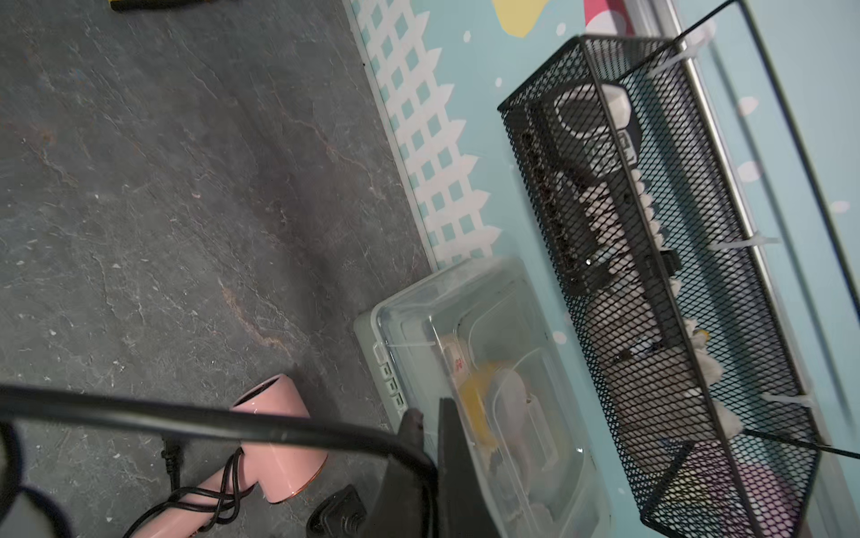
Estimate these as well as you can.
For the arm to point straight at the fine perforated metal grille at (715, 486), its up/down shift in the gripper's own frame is 14.5 centimeters down.
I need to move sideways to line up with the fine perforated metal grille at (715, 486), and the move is 20.9 centimeters to the right.
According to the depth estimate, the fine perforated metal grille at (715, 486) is 21.7 centimeters from the camera.
